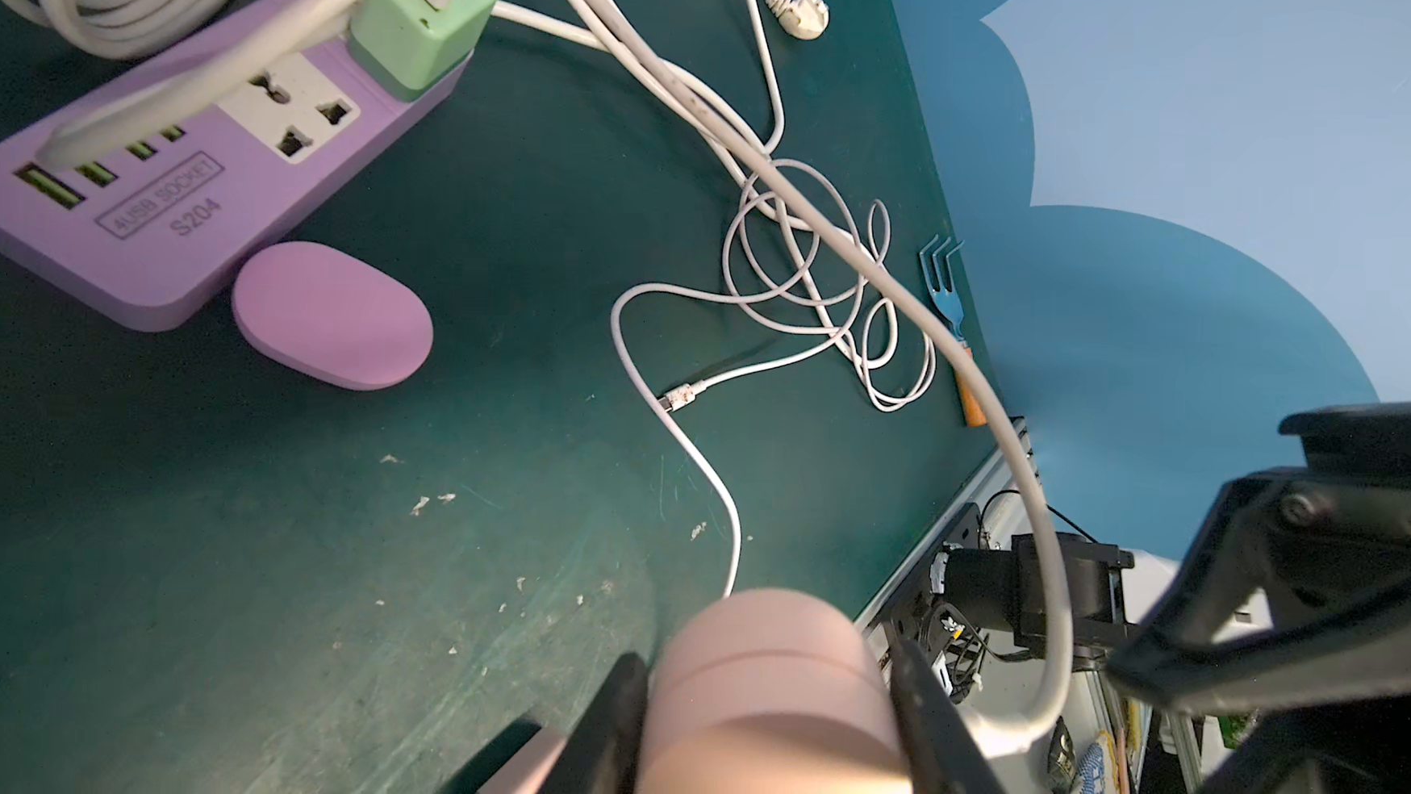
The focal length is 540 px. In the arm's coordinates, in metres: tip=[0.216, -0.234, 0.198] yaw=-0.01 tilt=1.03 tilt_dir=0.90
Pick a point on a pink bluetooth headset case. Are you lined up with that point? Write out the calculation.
Pink bluetooth headset case: pixel (769, 682)
Spot straight below the gripper: (761, 660)
Error right in the picture ~ -0.015 m
Error up in the picture ~ 0.003 m
Picture right, in the arm's axes = (cos(yaw), sin(yaw)) = (cos(-0.01), sin(-0.01)) = (1.000, -0.010)
Picture up, in the arm's axes = (-sin(yaw), cos(yaw)) = (0.010, 1.000)
Move = error right * picture right + error up * picture up = -0.015 * (1.000, -0.010) + 0.003 * (0.010, 1.000) = (-0.015, 0.003) m
Target = tip + move = (0.216, -0.234) + (-0.015, 0.003) = (0.201, -0.231) m
Distance to move = sqrt((-0.015)**2 + 0.003**2) = 0.015 m
Lined up (within 0.02 m)? 0.015 < 0.02, so yes
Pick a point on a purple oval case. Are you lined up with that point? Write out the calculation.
Purple oval case: pixel (333, 316)
Spot straight below the gripper: (761, 660)
Error right in the picture ~ -0.051 m
Error up in the picture ~ 0.086 m
Picture right, in the arm's axes = (cos(yaw), sin(yaw)) = (cos(-0.01), sin(-0.01)) = (1.000, -0.010)
Picture up, in the arm's axes = (-sin(yaw), cos(yaw)) = (0.010, 1.000)
Move = error right * picture right + error up * picture up = -0.051 * (1.000, -0.010) + 0.086 * (0.010, 1.000) = (-0.050, 0.087) m
Target = tip + move = (0.216, -0.234) + (-0.050, 0.087) = (0.166, -0.147) m
Distance to move = sqrt((-0.050)**2 + 0.087**2) = 0.100 m
Lined up (within 0.02 m)? 0.100 >= 0.02, so no
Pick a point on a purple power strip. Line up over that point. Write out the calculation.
Purple power strip: pixel (189, 177)
Spot straight below the gripper: (761, 660)
Error right in the picture ~ -0.092 m
Error up in the picture ~ 0.116 m
Picture right, in the arm's axes = (cos(yaw), sin(yaw)) = (cos(-0.01), sin(-0.01)) = (1.000, -0.010)
Picture up, in the arm's axes = (-sin(yaw), cos(yaw)) = (0.010, 1.000)
Move = error right * picture right + error up * picture up = -0.092 * (1.000, -0.010) + 0.116 * (0.010, 1.000) = (-0.091, 0.117) m
Target = tip + move = (0.216, -0.234) + (-0.091, 0.117) = (0.125, -0.117) m
Distance to move = sqrt((-0.091)**2 + 0.117**2) = 0.148 m
Already lined up (within 0.02 m)? 0.148 >= 0.02, so no
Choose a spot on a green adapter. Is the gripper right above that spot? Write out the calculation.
Green adapter: pixel (422, 22)
Spot straight below the gripper: (761, 660)
Error right in the picture ~ -0.050 m
Error up in the picture ~ 0.174 m
Picture right, in the arm's axes = (cos(yaw), sin(yaw)) = (cos(-0.01), sin(-0.01)) = (1.000, -0.010)
Picture up, in the arm's axes = (-sin(yaw), cos(yaw)) = (0.010, 1.000)
Move = error right * picture right + error up * picture up = -0.050 * (1.000, -0.010) + 0.174 * (0.010, 1.000) = (-0.048, 0.174) m
Target = tip + move = (0.216, -0.234) + (-0.048, 0.174) = (0.168, -0.060) m
Distance to move = sqrt((-0.048)**2 + 0.174**2) = 0.180 m
Lined up (within 0.02 m)? 0.180 >= 0.02, so no
